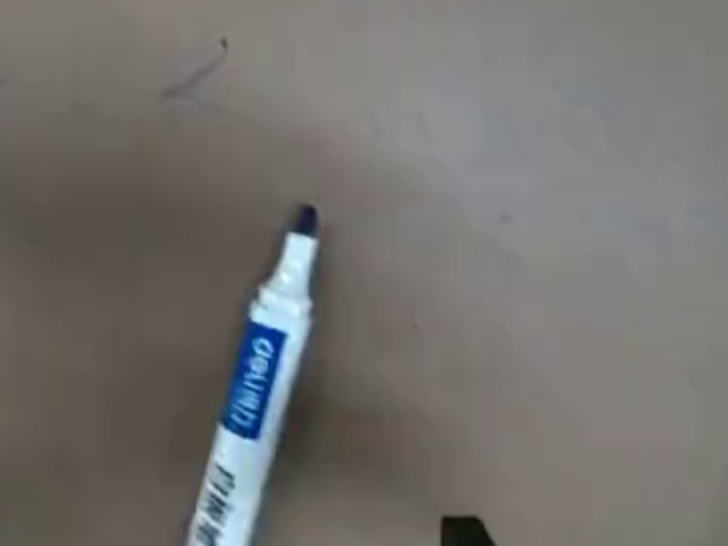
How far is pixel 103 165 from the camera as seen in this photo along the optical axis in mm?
191

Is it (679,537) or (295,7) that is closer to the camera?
(295,7)

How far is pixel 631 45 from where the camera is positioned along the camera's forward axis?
0.193 meters

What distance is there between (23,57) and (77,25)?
0.016 meters

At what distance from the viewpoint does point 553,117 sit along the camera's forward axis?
7.64 inches

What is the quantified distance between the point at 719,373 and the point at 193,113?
0.477ft

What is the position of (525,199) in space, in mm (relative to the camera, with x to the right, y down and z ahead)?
(39, -18, 196)

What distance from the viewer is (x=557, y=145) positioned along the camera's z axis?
0.639 feet

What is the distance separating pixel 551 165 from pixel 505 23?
0.036 metres

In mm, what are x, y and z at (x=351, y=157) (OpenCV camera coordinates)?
(-4, -29, 193)

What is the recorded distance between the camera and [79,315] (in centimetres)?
19.6

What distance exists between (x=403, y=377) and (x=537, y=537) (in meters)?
0.054

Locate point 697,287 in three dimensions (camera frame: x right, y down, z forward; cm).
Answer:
(8.0, 0.3, 20.1)

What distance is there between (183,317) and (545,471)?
0.100 meters

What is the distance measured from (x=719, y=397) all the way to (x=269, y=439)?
0.367 feet

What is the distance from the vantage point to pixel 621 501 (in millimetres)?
207

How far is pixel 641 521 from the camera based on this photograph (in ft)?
0.682

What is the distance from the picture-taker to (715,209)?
198 millimetres

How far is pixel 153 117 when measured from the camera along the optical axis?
0.190 meters
